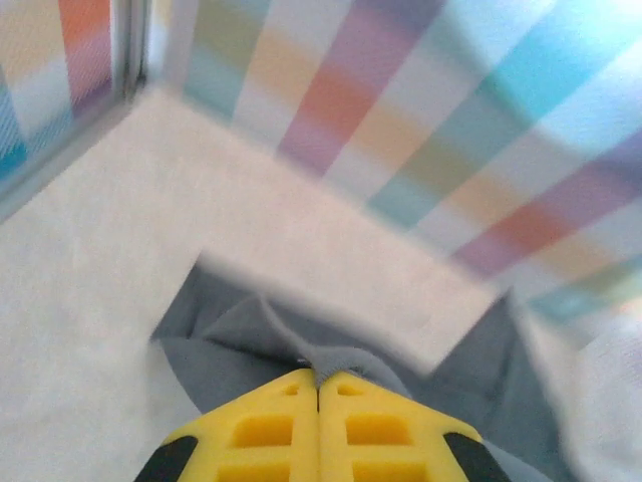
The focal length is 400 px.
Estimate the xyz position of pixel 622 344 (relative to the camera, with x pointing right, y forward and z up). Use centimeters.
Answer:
(48.8, 61.9, -16.3)

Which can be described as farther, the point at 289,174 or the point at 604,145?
the point at 289,174

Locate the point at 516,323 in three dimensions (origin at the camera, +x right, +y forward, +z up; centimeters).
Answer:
(34.3, 66.9, -13.9)

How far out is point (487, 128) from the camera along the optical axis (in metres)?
0.499

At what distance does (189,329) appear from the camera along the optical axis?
45.0 centimetres

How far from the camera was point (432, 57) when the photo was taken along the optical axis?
1.503ft

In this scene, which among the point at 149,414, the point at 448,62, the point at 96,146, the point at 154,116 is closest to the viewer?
the point at 149,414

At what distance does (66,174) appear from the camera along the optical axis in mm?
476

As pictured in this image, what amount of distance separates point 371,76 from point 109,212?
0.367 m

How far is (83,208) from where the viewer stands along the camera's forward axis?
0.465m

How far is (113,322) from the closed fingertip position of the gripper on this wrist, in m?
0.399

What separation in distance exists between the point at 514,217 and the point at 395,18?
334mm

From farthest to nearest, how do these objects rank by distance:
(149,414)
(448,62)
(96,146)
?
(96,146)
(448,62)
(149,414)

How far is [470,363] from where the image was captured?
593mm

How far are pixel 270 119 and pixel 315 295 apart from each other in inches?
10.97

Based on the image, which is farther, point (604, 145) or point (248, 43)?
point (248, 43)

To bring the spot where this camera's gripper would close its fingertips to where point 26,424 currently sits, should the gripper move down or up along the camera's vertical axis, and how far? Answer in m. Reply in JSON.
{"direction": "down", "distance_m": 0.131}

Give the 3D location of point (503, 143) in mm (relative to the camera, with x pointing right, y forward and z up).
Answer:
(243, 507, 128)

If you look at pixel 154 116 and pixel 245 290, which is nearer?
pixel 245 290

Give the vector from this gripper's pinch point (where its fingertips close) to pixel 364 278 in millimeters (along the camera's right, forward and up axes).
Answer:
(72, 494, -19)

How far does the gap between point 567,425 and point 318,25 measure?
2.271 ft

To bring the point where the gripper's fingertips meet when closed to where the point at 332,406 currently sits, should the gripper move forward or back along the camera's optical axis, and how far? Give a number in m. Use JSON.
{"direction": "back", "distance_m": 0.021}

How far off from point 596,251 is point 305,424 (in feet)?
2.190

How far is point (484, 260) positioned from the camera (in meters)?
0.677

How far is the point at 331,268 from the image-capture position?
1.870 ft

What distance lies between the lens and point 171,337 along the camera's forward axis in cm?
43.3

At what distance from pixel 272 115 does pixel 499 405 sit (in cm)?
54.6
